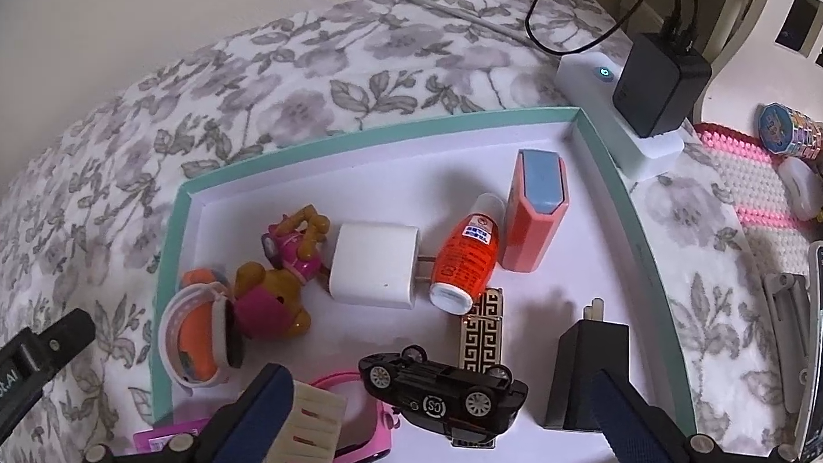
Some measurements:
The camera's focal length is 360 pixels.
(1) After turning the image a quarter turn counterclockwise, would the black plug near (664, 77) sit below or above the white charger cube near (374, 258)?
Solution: above
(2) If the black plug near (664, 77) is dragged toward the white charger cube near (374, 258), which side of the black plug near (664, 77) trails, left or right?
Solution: right
